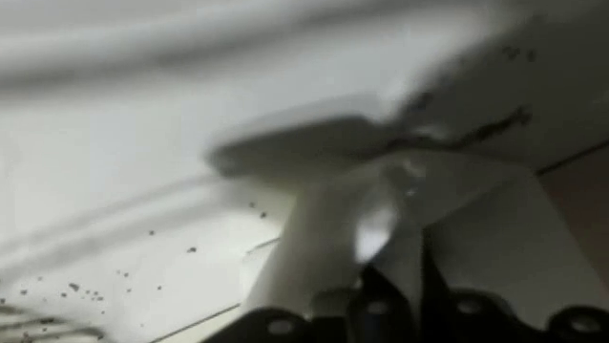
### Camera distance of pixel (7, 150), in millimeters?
Approximately 105 millimeters.

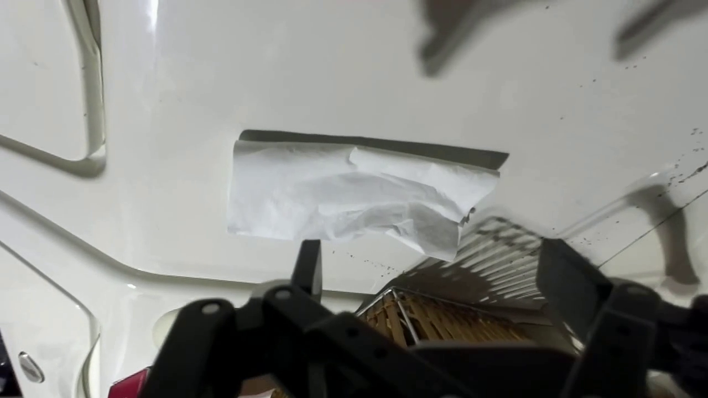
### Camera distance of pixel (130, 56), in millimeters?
Approximately 195 millimeters.

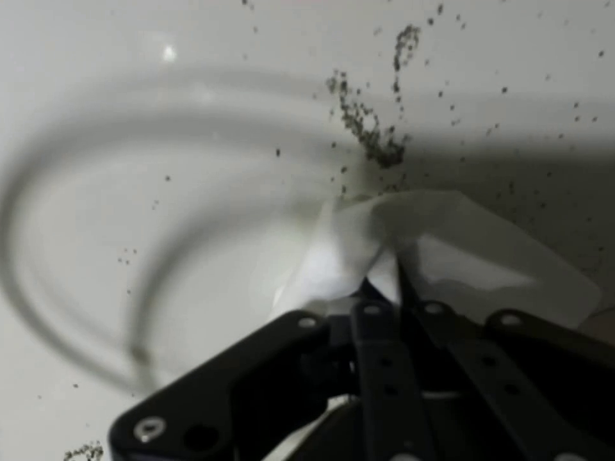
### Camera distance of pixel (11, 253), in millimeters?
Approximately 138 millimeters.

